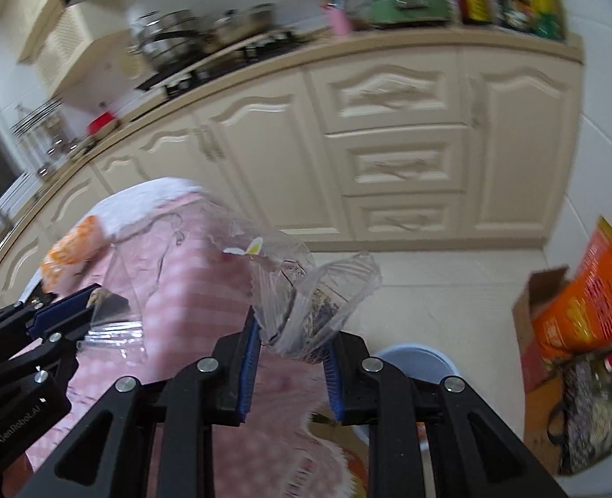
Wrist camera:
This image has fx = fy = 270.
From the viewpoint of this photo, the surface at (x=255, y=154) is 34 inches away.
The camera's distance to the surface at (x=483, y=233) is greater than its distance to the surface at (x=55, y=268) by 24 inches.
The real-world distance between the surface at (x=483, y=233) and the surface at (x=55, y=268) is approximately 45 inches.
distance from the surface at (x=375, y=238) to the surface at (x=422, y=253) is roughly 8 inches
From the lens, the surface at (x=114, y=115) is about 57 inches away.
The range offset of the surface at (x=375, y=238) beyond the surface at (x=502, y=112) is 20 inches.
